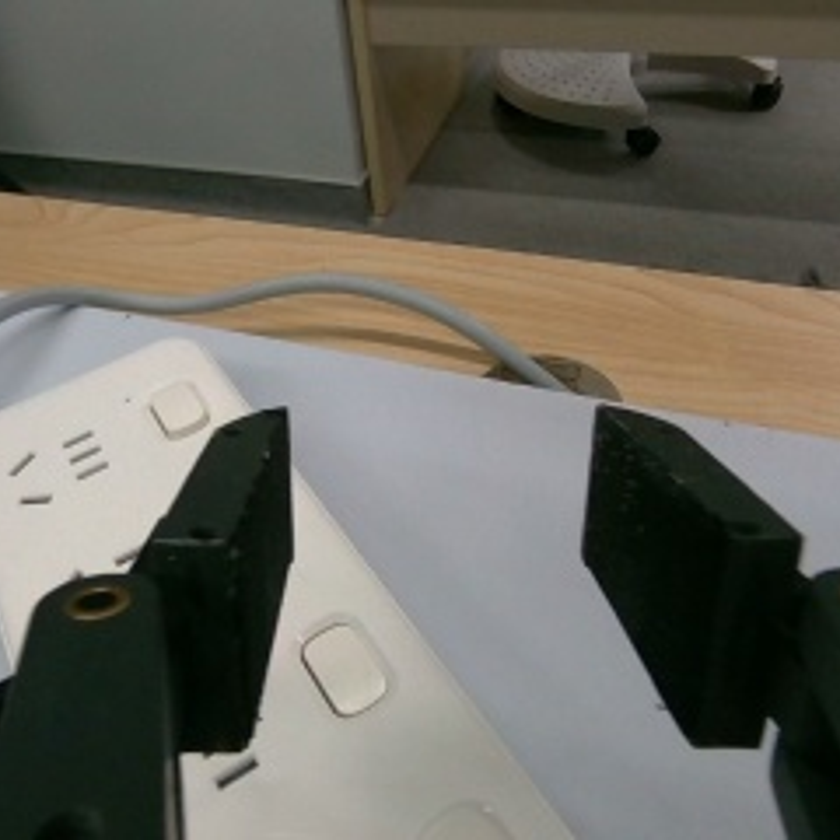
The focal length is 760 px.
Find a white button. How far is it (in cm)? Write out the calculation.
Pixel: (337, 656)
Opposite edges: (326, 630), (365, 708)
Apparent span = sqrt((365 - 326)^2 + (708 - 630)^2) = 87 px
Actual span: about 1.6 cm
Depth = focal length * actual span / apparent span = 760 * 1.6 / 87 = 14.0 cm
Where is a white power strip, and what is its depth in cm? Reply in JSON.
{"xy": [376, 761], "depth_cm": 12.8}
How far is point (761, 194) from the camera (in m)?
1.448
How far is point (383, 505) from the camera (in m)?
0.204
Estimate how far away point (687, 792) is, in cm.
14.7
